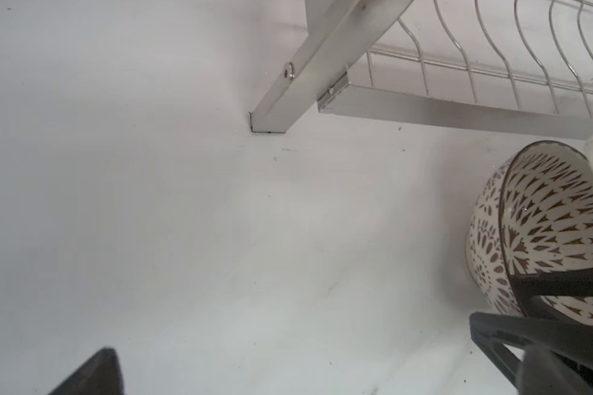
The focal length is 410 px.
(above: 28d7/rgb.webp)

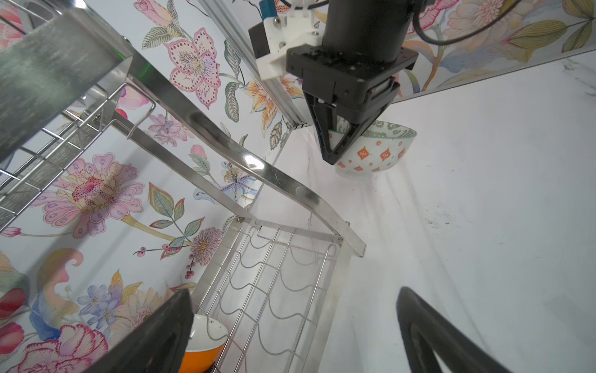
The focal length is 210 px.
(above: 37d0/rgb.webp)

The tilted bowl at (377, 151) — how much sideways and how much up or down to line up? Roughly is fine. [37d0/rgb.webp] 0.08 meters to the right and 0.02 meters up.
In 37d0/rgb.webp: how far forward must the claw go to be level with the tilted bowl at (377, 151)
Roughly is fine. Something like 0.12 meters.
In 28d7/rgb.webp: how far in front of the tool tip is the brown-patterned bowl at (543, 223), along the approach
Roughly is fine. Around 0.14 meters to go.
